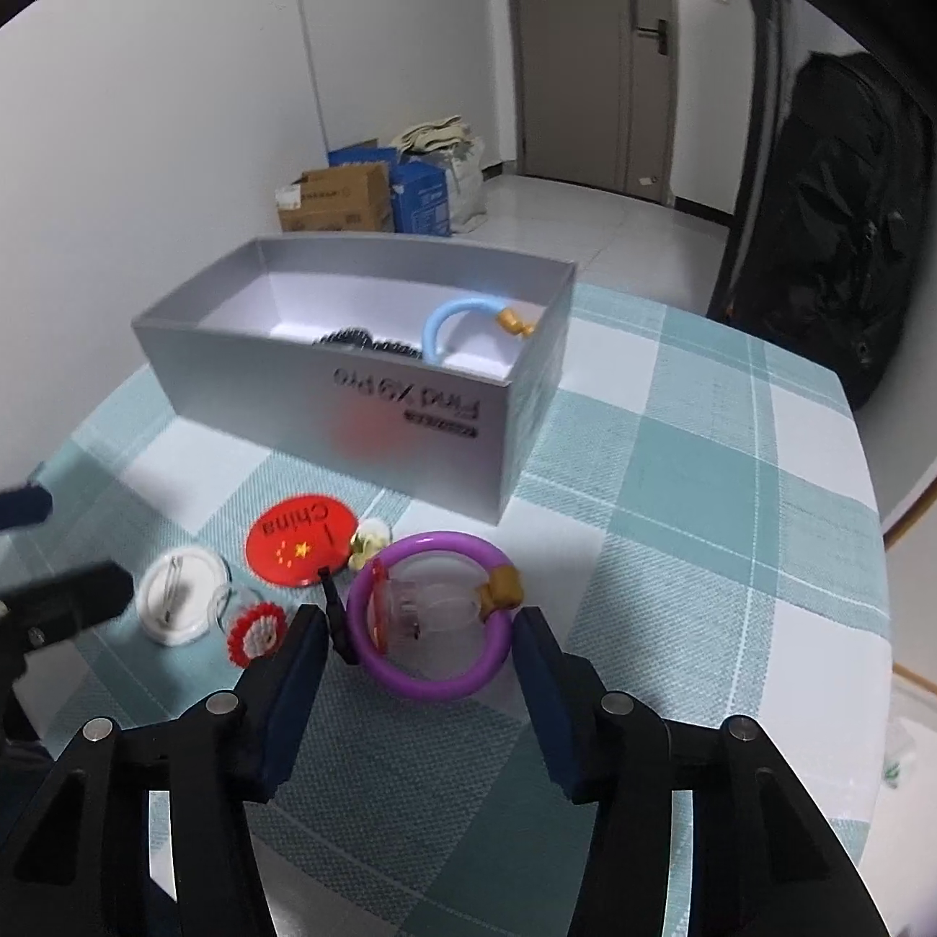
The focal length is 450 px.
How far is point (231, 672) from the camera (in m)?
0.127
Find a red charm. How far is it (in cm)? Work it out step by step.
Position in the image: (303, 535)
Endpoints: (250, 567), (353, 513)
Span in pixels = √((353 - 250)² + (567 - 513)²) = 116 px
Physical span ≈ 4.1 cm
Depth = focal length · physical span / span in pixels = 450 · 4.1 / 116 = 15.9 cm
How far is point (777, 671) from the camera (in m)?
0.106
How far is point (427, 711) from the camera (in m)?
0.117
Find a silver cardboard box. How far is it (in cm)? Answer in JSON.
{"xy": [236, 359], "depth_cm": 14.8}
